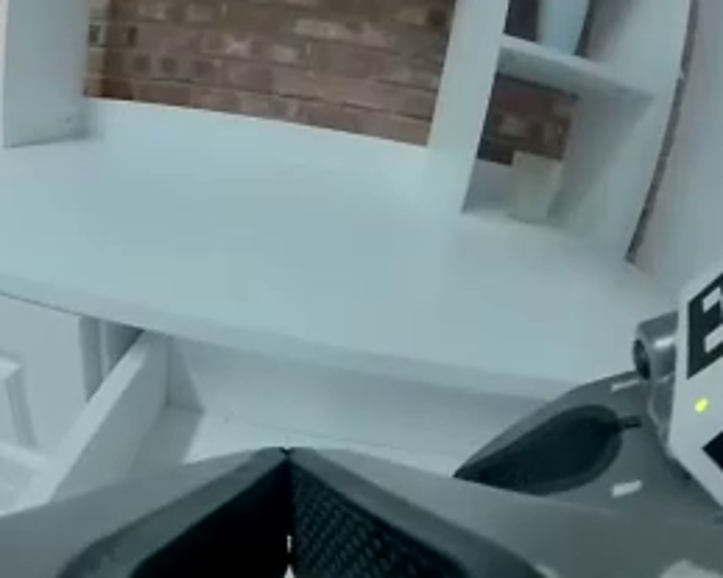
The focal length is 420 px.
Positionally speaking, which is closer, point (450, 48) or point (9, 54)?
point (9, 54)

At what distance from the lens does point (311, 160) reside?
2.506 ft

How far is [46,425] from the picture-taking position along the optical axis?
0.901 ft

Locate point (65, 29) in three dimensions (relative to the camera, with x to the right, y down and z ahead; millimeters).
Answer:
(-529, -474, 566)

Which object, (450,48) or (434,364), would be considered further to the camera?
(450,48)

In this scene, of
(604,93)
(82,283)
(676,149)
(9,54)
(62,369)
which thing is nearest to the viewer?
(82,283)

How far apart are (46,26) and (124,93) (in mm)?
249

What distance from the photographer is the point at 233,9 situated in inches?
28.07

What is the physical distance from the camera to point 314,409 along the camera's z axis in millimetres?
346

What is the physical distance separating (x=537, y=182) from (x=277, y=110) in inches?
20.57

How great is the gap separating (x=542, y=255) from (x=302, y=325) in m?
0.373

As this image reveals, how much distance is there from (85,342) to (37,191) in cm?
24.6

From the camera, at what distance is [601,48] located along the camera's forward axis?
0.674 meters

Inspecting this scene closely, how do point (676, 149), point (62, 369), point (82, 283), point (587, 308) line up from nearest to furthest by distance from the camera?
point (82, 283) → point (62, 369) → point (587, 308) → point (676, 149)

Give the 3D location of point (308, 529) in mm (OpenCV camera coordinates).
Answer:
(-12, 61, 100)

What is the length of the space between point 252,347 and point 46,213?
257 millimetres

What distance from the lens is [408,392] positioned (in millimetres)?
339

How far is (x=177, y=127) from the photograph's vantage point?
28.46 inches

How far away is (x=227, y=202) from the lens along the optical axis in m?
0.453

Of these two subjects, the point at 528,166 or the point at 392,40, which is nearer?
the point at 528,166

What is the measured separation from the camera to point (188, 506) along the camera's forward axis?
0.074 m

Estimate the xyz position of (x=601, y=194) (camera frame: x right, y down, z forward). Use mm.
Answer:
(412, -155, 673)

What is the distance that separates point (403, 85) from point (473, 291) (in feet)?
2.007
